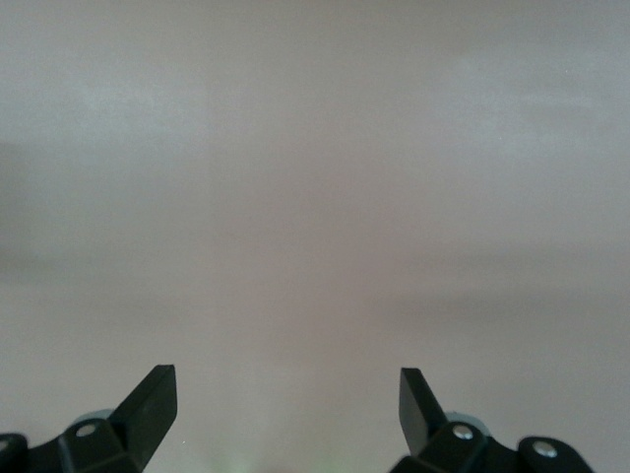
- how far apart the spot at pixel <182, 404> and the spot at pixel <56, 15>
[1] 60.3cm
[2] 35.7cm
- [1]
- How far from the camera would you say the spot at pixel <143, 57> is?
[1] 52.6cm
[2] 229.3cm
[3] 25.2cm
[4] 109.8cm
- [1]
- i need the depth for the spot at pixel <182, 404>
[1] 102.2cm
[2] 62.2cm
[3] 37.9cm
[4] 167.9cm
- [2]
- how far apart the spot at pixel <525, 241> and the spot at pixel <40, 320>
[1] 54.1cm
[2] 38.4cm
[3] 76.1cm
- [3]
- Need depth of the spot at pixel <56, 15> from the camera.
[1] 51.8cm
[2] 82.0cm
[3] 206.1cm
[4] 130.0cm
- [1]
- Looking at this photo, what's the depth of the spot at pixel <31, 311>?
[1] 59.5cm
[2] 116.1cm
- [1]
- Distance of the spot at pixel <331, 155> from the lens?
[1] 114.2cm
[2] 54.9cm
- [2]
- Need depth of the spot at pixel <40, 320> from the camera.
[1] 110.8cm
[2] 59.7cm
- [2]
